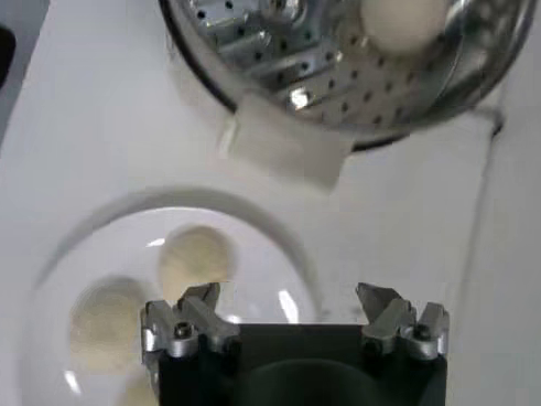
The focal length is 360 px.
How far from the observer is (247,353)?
14.6cm

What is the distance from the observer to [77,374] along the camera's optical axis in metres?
0.353

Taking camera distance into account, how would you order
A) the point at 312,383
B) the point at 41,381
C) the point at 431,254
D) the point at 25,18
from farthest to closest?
the point at 25,18, the point at 431,254, the point at 41,381, the point at 312,383

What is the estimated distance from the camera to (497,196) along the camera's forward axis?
17.63 inches

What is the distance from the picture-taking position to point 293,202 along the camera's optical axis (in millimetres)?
404

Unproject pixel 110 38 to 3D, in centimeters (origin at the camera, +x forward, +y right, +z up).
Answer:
(38.3, -17.0, 17.5)

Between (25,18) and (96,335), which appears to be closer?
(96,335)

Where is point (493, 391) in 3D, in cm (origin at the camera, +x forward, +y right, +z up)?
(42.7, 26.8, -22.6)

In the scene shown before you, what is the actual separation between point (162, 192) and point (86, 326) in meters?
0.152

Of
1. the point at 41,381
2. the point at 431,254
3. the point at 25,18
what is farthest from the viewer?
the point at 25,18

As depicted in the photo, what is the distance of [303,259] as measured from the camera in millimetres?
399

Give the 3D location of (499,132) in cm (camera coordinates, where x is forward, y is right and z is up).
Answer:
(45.5, 29.2, 8.9)

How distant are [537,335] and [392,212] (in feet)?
0.788

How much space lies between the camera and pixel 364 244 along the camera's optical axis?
0.415 m

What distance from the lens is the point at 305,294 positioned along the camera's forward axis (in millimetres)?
395

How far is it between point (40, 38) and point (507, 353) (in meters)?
0.638

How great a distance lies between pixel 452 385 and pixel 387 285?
0.468 ft

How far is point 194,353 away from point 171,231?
0.796ft

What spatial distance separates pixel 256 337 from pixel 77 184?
0.294 metres

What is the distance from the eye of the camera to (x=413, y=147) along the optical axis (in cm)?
43.4

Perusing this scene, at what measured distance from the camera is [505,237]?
0.445m

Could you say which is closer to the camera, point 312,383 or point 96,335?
point 312,383

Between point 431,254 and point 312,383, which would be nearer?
point 312,383
